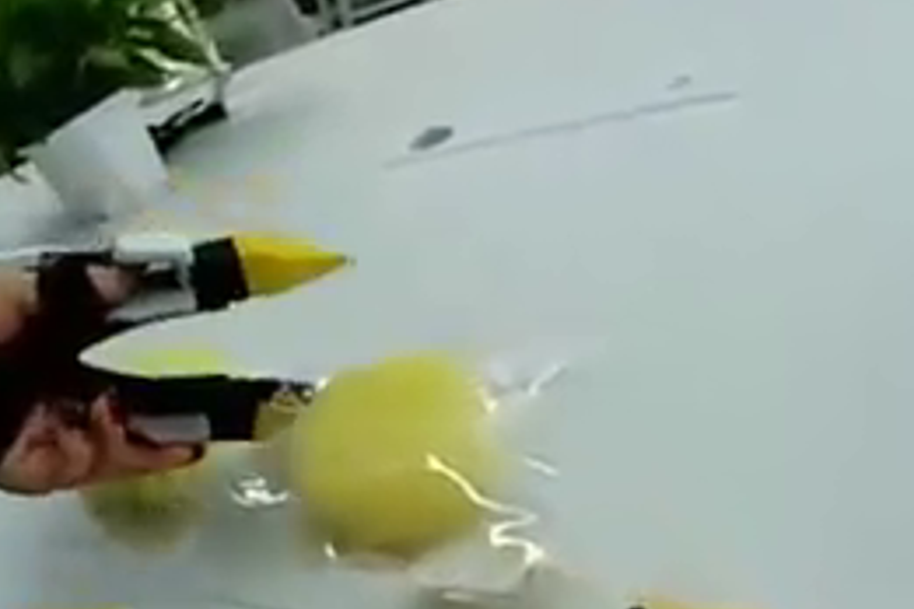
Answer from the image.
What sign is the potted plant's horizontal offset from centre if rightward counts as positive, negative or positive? Negative.
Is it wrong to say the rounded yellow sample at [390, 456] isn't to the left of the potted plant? No.
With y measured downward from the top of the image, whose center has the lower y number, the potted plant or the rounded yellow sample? The potted plant.
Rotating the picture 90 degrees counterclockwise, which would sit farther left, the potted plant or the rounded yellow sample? The potted plant.
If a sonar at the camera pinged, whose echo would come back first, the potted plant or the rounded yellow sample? The rounded yellow sample.
